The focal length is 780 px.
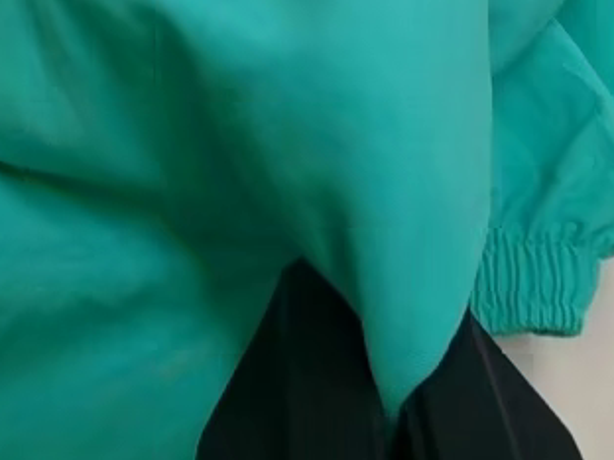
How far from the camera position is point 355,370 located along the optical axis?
0.069 m

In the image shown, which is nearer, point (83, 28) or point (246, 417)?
point (246, 417)

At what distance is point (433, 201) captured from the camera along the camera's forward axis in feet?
0.237

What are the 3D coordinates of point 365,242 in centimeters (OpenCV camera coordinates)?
(0.5, 0.1, 7.0)

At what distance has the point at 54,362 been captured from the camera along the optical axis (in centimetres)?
10.5

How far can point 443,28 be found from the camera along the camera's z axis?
3.06 inches

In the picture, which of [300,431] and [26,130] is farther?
[26,130]

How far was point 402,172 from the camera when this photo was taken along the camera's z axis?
71 millimetres

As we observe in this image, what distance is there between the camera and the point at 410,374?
0.069 metres

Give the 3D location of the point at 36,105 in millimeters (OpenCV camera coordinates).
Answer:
(-36, -17, 101)

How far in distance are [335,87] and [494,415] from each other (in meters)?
0.032

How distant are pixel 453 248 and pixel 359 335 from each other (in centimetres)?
1.2

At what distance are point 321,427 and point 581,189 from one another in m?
0.156

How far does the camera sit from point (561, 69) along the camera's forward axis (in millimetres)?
196

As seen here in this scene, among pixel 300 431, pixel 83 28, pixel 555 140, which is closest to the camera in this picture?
pixel 300 431

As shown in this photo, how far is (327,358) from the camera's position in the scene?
6.9 centimetres

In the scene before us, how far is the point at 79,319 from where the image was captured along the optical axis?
0.104m

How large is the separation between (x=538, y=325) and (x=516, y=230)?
0.081 feet

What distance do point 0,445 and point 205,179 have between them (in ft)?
0.153

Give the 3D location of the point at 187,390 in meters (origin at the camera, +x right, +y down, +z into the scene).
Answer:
(-0.015, 0.021, 0.101)

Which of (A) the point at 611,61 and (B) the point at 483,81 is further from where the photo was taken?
(A) the point at 611,61

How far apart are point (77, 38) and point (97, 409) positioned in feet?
0.160

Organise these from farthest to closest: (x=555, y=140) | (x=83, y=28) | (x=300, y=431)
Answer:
(x=555, y=140) > (x=83, y=28) > (x=300, y=431)
